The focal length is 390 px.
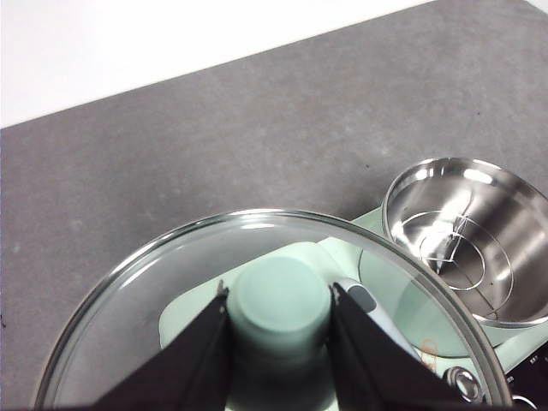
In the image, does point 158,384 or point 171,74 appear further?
point 171,74

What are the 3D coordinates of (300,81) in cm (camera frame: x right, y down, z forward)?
(3.1, -19.9, 62.4)

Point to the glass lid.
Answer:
[171,283]

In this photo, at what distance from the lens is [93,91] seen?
0.557 metres

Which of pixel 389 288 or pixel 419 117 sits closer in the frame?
pixel 389 288

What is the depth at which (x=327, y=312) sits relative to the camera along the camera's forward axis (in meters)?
0.101

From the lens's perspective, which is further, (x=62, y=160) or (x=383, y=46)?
(x=383, y=46)

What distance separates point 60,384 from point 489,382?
0.493 ft

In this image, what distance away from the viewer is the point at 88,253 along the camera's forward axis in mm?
430

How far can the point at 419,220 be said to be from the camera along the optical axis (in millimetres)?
376

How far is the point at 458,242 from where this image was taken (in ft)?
1.261

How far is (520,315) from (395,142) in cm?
30.1

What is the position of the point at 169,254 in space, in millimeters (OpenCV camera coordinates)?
(-50, 22, 173)

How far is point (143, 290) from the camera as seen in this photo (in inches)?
6.58

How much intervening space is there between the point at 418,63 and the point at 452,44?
96 millimetres

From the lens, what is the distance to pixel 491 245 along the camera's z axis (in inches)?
14.80

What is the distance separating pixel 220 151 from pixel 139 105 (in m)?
0.147

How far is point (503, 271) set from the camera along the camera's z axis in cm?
36.6
